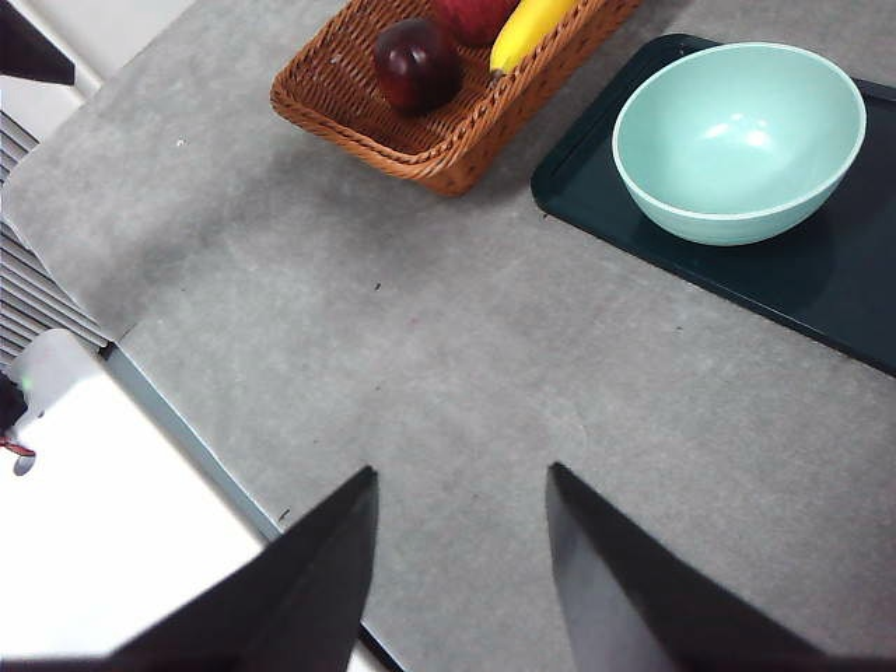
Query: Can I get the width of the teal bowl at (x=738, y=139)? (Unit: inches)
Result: 4.7 in wide.
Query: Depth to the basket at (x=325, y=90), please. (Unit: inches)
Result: Around 19.4 in.
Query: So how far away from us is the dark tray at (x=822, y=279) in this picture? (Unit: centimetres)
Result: Maybe 33.0 cm.
